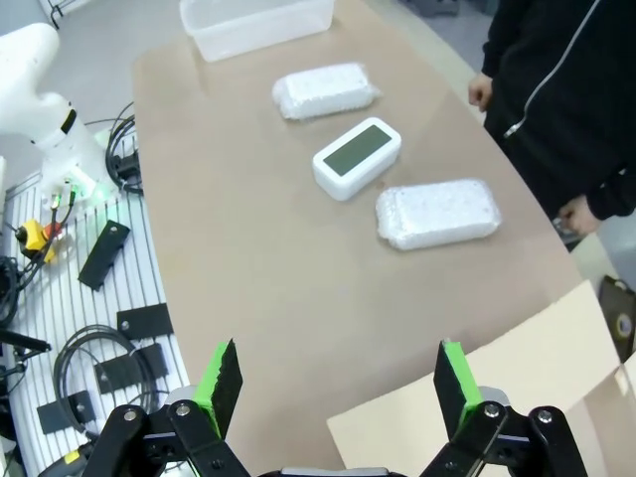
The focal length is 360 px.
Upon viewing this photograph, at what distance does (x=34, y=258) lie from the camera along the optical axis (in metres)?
0.621

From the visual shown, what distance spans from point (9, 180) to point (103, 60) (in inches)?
45.63

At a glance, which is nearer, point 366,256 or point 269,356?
point 269,356

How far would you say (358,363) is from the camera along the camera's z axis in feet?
1.441

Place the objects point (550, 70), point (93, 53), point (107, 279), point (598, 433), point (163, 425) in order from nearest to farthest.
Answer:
point (163, 425) → point (598, 433) → point (550, 70) → point (107, 279) → point (93, 53)

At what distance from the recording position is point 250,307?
0.473 metres

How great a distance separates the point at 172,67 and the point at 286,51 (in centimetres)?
25.9

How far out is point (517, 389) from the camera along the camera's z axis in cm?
30.7

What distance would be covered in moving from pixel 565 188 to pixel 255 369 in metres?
0.643

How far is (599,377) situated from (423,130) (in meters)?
0.471

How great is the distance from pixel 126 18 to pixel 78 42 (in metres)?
0.512

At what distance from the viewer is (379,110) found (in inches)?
23.87

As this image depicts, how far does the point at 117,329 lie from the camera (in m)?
0.590

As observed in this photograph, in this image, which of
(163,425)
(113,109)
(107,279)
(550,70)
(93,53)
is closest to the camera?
(163,425)

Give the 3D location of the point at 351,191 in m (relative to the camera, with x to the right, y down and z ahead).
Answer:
(0.047, -0.081, 0.519)

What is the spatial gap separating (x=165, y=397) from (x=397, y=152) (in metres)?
0.564

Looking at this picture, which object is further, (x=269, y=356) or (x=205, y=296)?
(x=205, y=296)

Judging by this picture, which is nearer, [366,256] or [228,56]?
[366,256]

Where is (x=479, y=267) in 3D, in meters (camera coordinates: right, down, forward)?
(0.231, 0.030, 0.483)

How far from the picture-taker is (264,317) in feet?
1.534

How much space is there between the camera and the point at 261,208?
533 mm

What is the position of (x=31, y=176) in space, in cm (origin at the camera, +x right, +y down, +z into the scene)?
(-81.1, -20.0, 77.3)

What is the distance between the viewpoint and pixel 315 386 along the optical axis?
1.408ft
